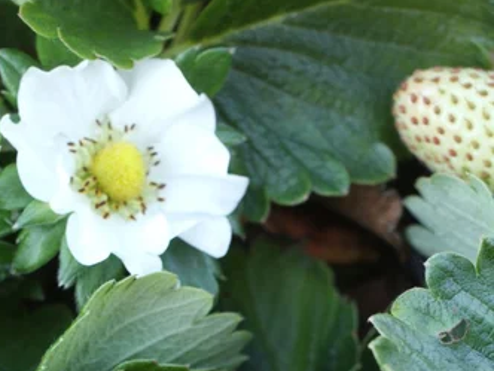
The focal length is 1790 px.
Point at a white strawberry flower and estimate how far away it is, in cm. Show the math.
Pixel: (125, 161)
Edges: (21, 84), (229, 236)
Size in pixels = sqrt((229 - 21)^2 + (236 - 84)^2) = 258 px
True size ≈ 3.4 cm
Distance from the camera = focal length * true size / size in pixels = 1790 * 3.4 / 258 = 23.6 cm
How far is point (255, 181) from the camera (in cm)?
26.2
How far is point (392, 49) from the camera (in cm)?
26.4
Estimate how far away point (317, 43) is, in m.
0.26
